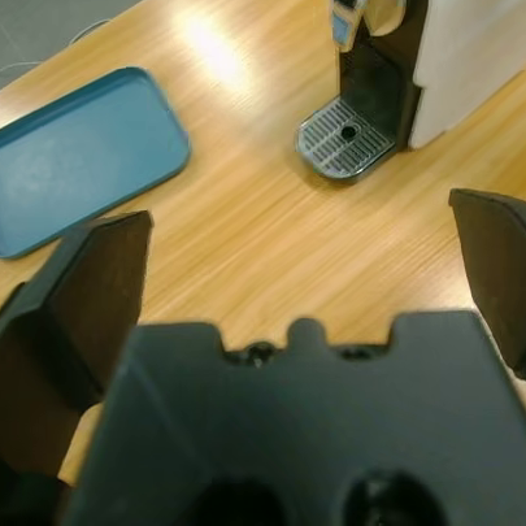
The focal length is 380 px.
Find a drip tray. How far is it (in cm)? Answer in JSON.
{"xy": [339, 142], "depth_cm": 38.1}
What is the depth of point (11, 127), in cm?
44.7
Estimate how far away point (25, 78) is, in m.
0.492
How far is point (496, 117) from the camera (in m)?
0.406
